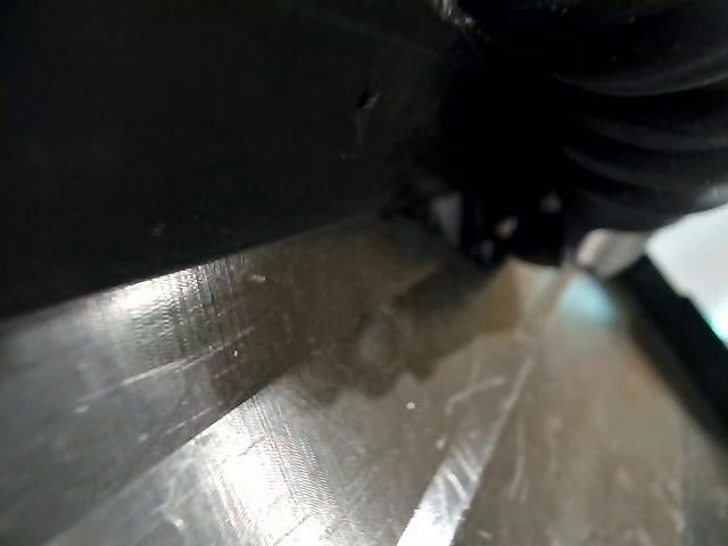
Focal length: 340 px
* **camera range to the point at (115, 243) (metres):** 0.07
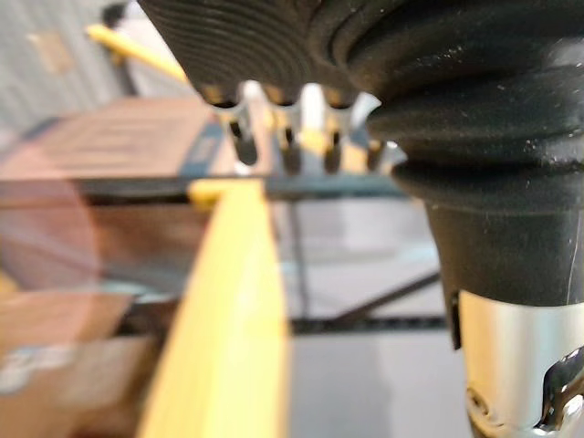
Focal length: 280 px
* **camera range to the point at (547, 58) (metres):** 0.05
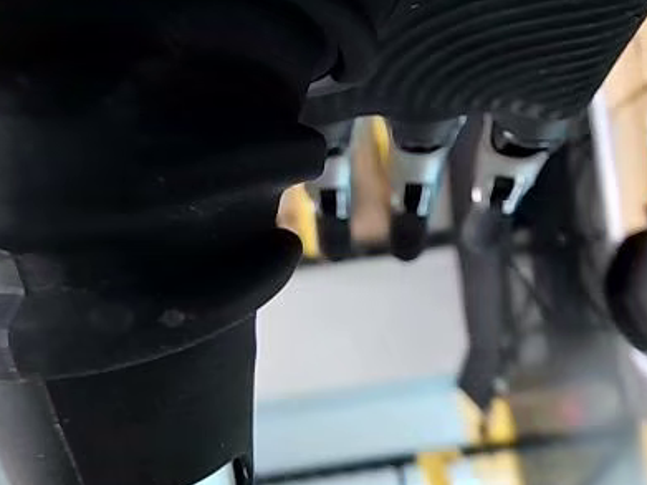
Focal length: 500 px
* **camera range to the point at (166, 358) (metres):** 0.07
